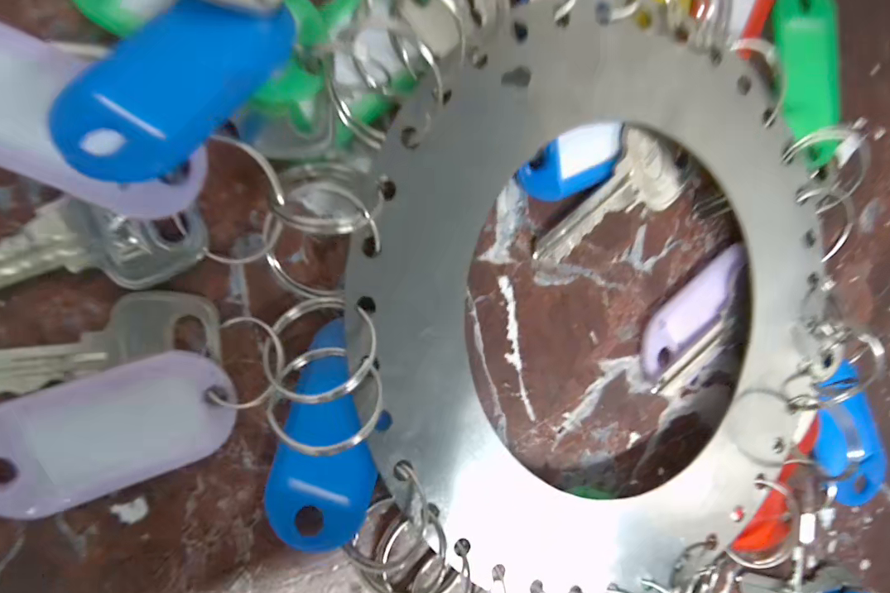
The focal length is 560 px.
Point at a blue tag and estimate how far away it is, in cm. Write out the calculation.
Pixel: (133, 115)
Edges: (77, 170), (243, 11)
Apparent size = sqrt((243 - 77)**2 + (170 - 11)**2) = 230 px
True size ~ 4.1 cm
Depth = focal length * true size / apparent size = 560 * 4.1 / 230 = 10.0 cm
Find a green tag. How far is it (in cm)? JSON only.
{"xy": [807, 8], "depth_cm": 16.0}
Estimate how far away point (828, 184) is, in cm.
16.8
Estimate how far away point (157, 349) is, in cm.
11.2
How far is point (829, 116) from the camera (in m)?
0.16
